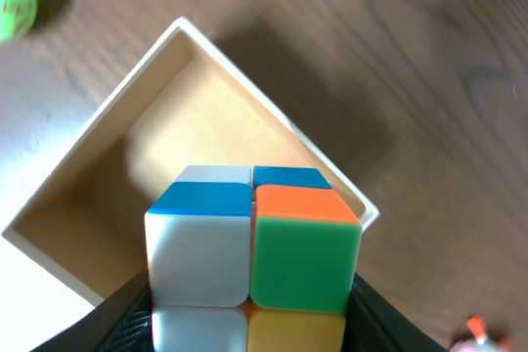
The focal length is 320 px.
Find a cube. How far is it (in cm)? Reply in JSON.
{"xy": [307, 229], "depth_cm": 7.4}
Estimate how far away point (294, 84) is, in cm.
30.3
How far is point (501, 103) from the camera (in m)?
0.321
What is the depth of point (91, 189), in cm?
30.5
